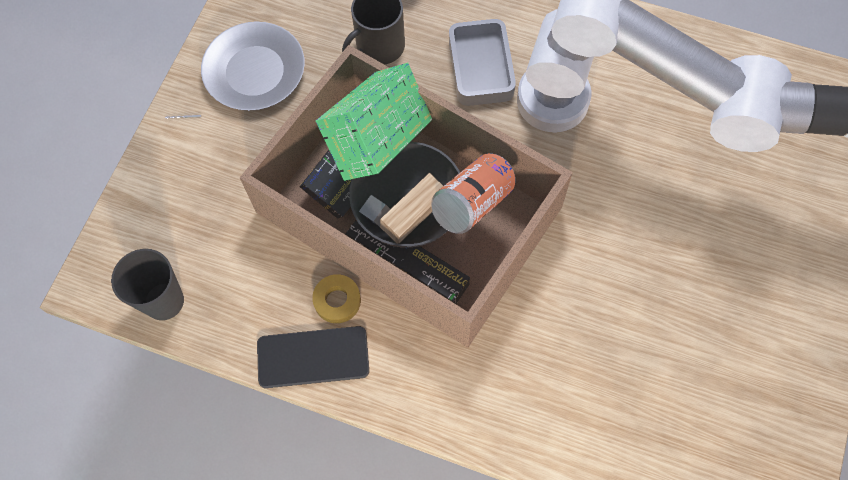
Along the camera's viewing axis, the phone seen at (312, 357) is 126 cm out.
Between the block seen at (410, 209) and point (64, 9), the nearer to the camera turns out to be the block seen at (410, 209).
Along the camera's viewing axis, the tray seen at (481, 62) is 144 cm out.
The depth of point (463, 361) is 126 cm.
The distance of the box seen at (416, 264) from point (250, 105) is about 38 cm.
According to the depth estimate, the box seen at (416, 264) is 128 cm from the camera.
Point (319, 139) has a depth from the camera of 139 cm.
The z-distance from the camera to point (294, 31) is 147 cm.
